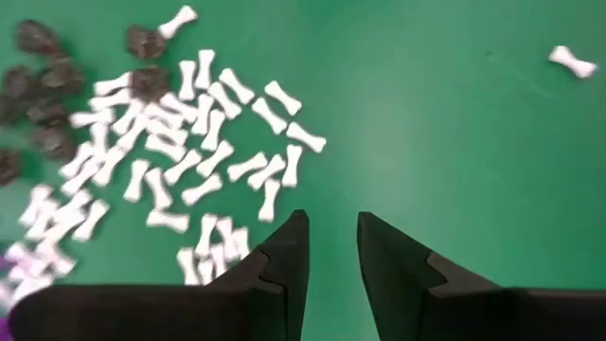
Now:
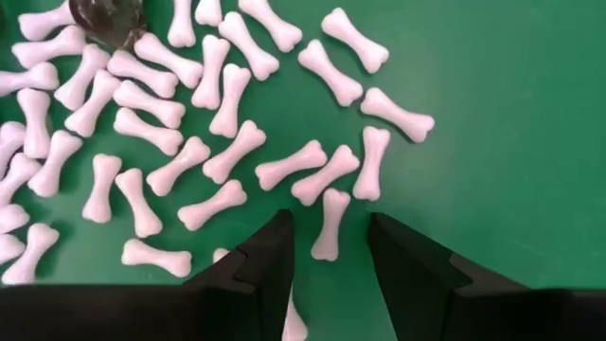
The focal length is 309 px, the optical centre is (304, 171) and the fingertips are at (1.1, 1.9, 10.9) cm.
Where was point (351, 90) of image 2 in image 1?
[281, 124]
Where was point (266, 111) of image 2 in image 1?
[233, 136]
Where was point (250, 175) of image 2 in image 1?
[224, 173]
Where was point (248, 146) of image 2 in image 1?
[223, 156]
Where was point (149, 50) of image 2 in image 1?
[167, 102]
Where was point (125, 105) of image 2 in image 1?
[152, 132]
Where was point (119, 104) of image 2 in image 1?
[149, 132]
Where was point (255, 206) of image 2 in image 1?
[226, 190]
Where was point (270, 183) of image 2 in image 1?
[235, 177]
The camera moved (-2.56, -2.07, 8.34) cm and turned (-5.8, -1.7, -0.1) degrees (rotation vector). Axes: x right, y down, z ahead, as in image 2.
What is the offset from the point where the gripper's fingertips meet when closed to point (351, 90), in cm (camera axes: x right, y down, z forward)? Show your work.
Same point in image 1: (281, 124)
Lens distortion: small
Corrected for the turn = (281, 124) rotated by (5.8, 1.7, 0.1) degrees = (290, 91)
Shift in x = 290 − 351 = -61 px
Pixels from centre = 290 − 304 = -14 px
Depth = (focal length × move right − pixels from centre × move ahead) / shift = (309 × (-2.56) − (-14) × 8.34) / (-61) = (-791.04 − (-116.76)) / (-61) = -674.28 / (-61) = 11.1 cm
Right of the camera = (x − centre x) × depth / focal length = (351 − 304) × 11.1 / 309 = 1.7 cm
Down from the camera = (y − centre y) × depth / focal length = (90 − 171) × 11.1 / 309 = -2.9 cm
Offset = (right, down, depth) − fingertips = (1.7, -2.9, 11.1) − (1.1, 1.9, 10.9) = (0.6, -4.8, 0.2) cm
Between the fingers? no
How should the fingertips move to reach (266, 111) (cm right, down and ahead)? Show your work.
Same point in image 1: (233, 136)
Lens distortion: small
Corrected for the turn = (233, 136) rotated by (5.8, 1.7, 0.1) degrees = (242, 104)
Shift in x = 242 − 266 = -24 px
Pixels from centre = 242 − 304 = -62 px
Depth = (focal length × move right − pixels from centre × move ahead) / shift = (309 × (-2.56) − (-62) × 8.34) / (-24) = (-791.04 − (-517.08)) / (-24) = -273.96 / (-24) = 11.4 cm
Right of the camera = (x − centre x) × depth / focal length = (266 − 304) × 11.4 / 309 = -1.4 cm
Down from the camera = (y − centre y) × depth / focal length = (111 − 171) × 11.4 / 309 = -2.2 cm
Offset = (right, down, depth) − fingertips = (-1.4, -2.2, 11.4) − (1.1, 1.9, 10.9) = (-2.5, -4.1, 0.5) cm
Between the fingers? no
